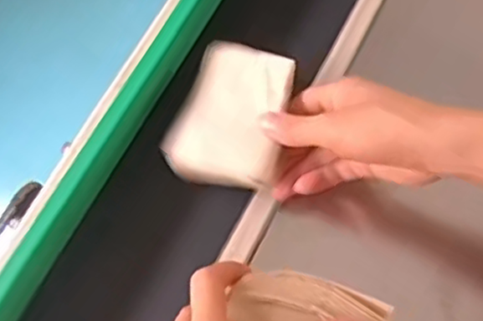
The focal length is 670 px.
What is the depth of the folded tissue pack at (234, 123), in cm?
50.2
